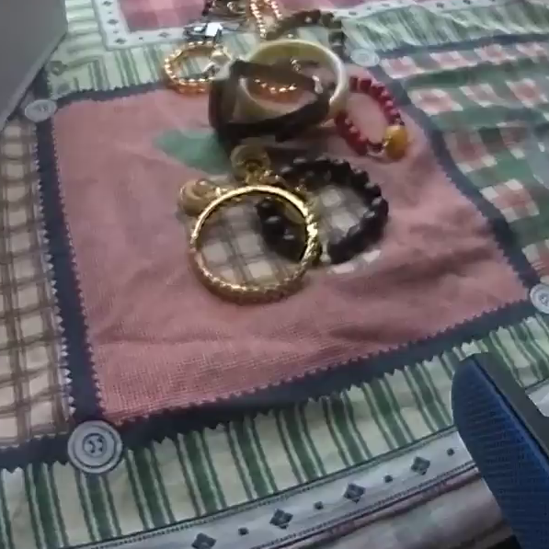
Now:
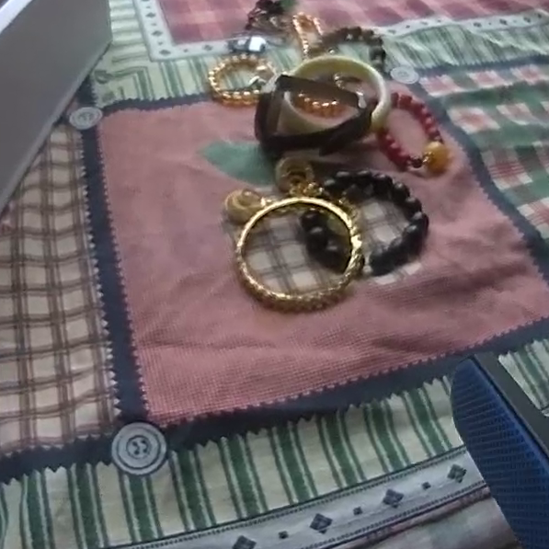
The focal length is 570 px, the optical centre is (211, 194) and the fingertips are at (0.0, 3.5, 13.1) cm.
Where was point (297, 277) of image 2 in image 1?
[253, 267]
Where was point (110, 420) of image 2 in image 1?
[65, 419]
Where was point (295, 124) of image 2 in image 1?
[252, 111]
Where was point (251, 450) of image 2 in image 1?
[208, 446]
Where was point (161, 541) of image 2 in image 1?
[120, 540]
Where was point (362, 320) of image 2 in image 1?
[320, 310]
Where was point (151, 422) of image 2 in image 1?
[106, 420]
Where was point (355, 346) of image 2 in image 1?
[313, 337]
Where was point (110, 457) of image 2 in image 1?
[67, 456]
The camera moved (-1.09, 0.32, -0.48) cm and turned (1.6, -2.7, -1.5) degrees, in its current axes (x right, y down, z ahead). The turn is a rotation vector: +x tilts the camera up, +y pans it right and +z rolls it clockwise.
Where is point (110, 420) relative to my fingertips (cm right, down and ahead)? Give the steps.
Same point in image 1: (65, 419)
Lens distortion: too large to triangulate
Depth ≈ 23.0 cm
Right of the camera ≈ -4.4 cm
Down from the camera ≈ 9.8 cm
From the fingertips = (right, down, depth) - fingertips = (-4.4, 9.8, 23.0) - (0.0, 3.5, 13.1) = (-4.4, 6.3, 9.9) cm
Is that point where the fingertips would close? no
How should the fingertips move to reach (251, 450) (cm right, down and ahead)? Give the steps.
Same point in image 1: (208, 446)
Lens distortion: too large to triangulate
Depth ≈ 22.7 cm
Right of the camera ≈ 1.7 cm
Down from the camera ≈ 11.0 cm
From the fingertips = (right, down, depth) - fingertips = (1.7, 11.0, 22.7) - (0.0, 3.5, 13.1) = (1.7, 7.5, 9.6) cm
Is that point where the fingertips would close? no
